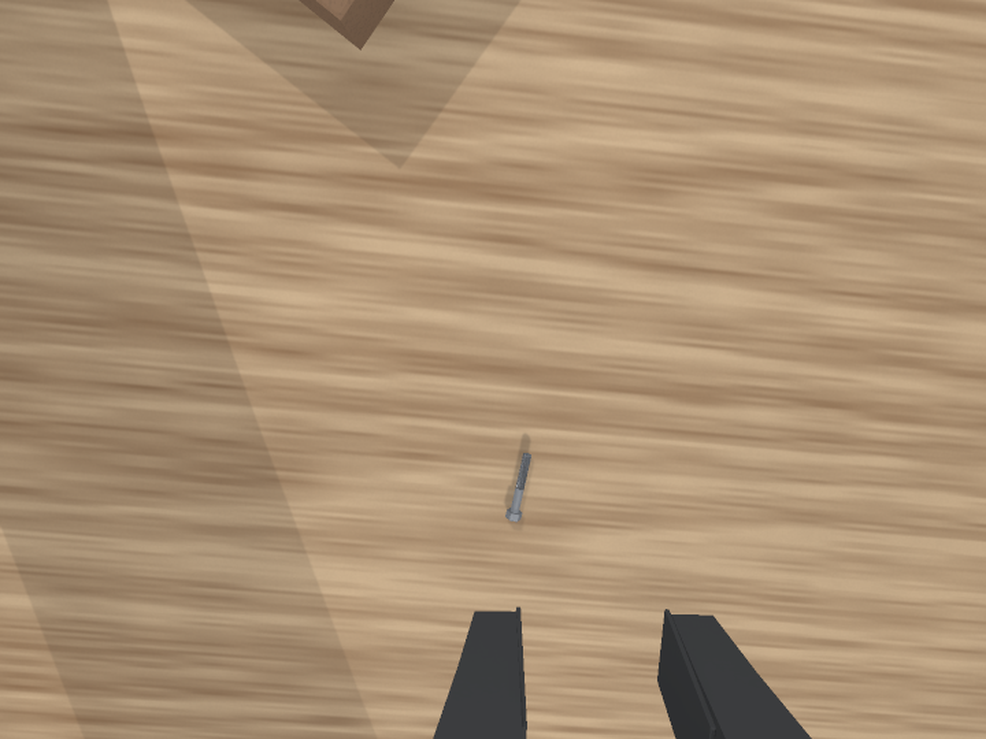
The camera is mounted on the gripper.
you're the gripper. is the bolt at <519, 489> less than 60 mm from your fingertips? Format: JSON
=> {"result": false}
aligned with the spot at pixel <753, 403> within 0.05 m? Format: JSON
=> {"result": false}
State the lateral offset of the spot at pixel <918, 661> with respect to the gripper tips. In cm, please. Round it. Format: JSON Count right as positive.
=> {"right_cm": 14}
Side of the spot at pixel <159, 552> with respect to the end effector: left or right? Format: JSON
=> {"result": "left"}
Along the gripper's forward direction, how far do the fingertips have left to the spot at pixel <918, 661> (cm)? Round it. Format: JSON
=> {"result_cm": 10}
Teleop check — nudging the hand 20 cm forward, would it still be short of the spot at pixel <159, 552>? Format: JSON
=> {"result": false}
